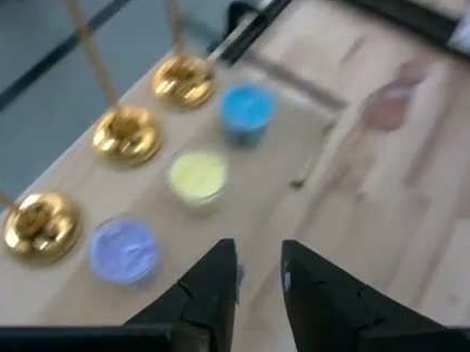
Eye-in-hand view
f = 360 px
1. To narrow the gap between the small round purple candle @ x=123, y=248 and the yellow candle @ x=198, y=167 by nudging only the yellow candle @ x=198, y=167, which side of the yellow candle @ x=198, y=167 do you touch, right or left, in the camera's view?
Right.
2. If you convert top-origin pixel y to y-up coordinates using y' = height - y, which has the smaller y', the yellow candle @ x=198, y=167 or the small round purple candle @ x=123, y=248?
The small round purple candle.
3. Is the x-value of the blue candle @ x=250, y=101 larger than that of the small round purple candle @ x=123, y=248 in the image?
Yes.
